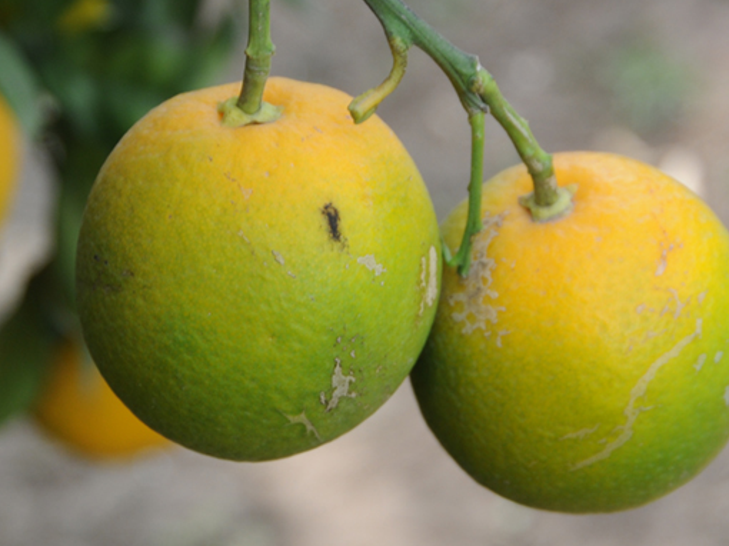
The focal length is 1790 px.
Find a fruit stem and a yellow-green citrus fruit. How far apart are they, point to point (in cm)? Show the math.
Fruit stem: at (258, 16), depth ~ 34.3 cm
Yellow-green citrus fruit: at (258, 270), depth ~ 34.6 cm
Gap in the image plane ~ 4.9 cm
Depth gap = 34.6 - 34.3 = 0.3 cm
Total distance = sqrt(gap in the image plane**2 + depth gap**2) = sqrt(4.9**2 + 0.3**2) = 4.9 cm
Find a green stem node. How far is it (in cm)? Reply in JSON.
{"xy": [383, 86], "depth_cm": 35.0}
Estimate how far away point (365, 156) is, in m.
0.359
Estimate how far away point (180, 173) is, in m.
0.353
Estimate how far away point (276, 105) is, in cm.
37.0
